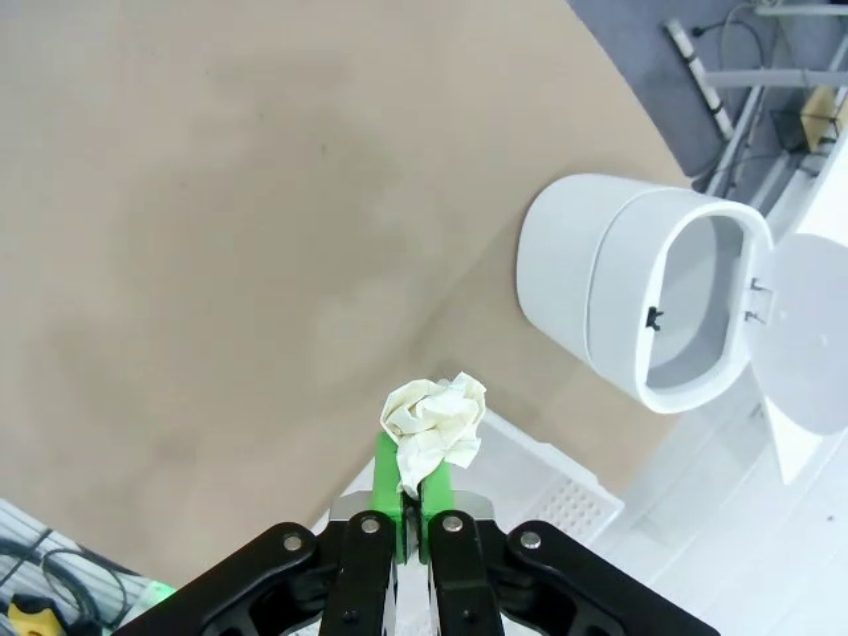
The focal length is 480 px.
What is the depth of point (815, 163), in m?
1.603
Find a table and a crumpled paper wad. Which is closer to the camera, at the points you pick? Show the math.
Table: at (240, 239), depth ≈ 28.3 cm
Crumpled paper wad: at (436, 415), depth ≈ 12.4 cm
Depths: 12.4 < 28.3
Answer: crumpled paper wad
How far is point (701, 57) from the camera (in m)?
1.303
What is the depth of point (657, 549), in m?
1.255
